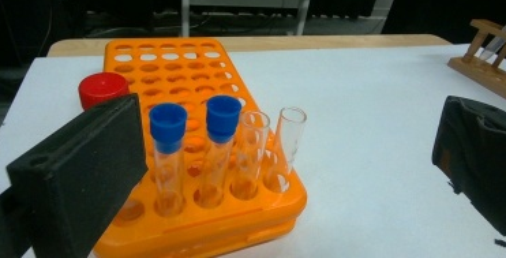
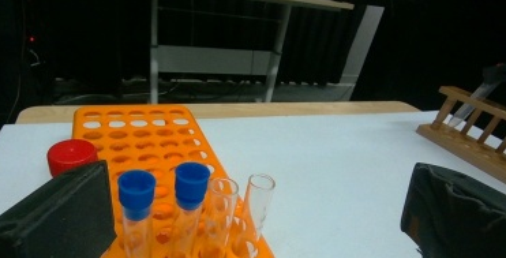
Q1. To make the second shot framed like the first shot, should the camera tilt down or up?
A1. down

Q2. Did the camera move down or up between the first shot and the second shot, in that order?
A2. up

